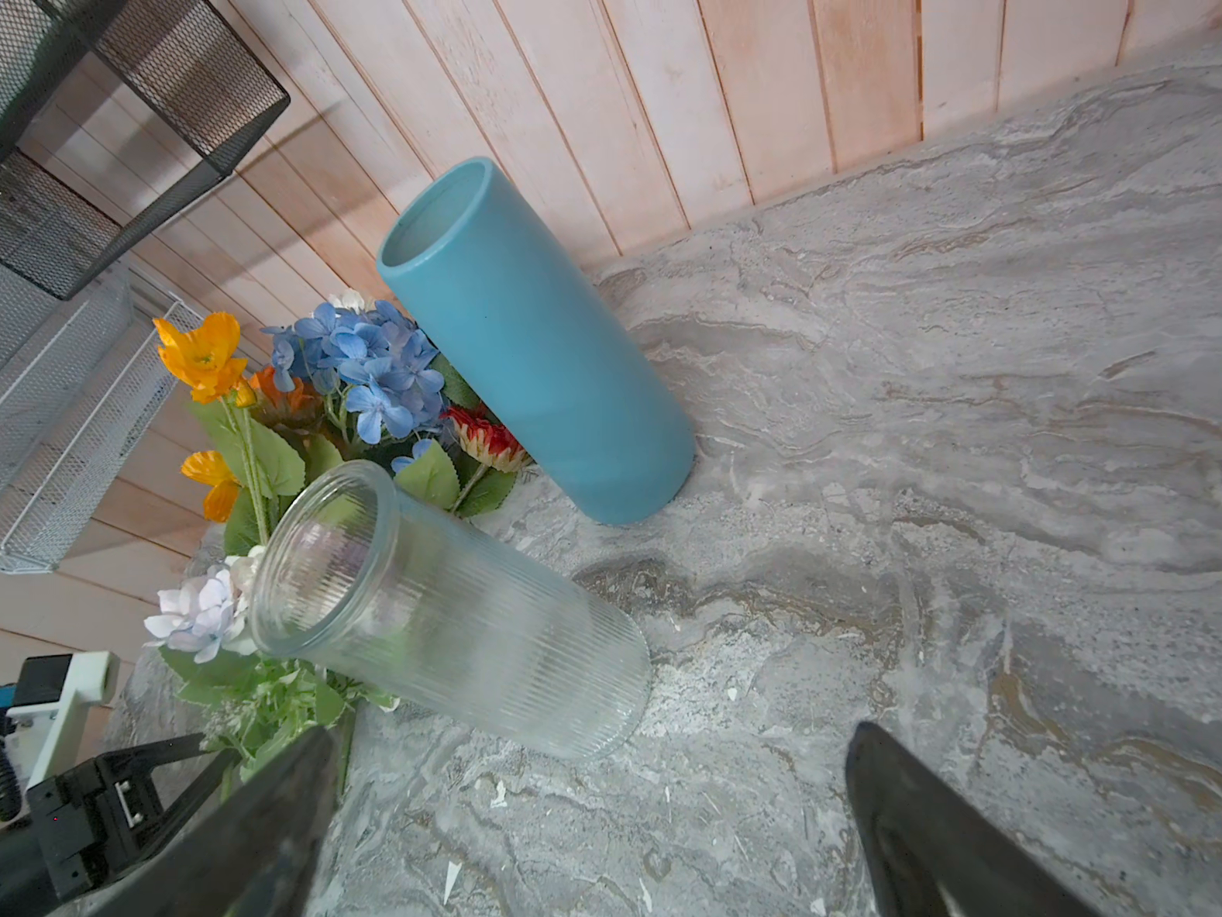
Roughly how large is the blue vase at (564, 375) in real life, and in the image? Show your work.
True size ≈ 21.7 cm
Edge pixels: (418, 197), (667, 501)
Size in the image = sqrt((667 - 418)^2 + (501 - 197)^2) = 393 px
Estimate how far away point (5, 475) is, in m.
0.570
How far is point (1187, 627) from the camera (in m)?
0.207
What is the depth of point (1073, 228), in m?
0.309
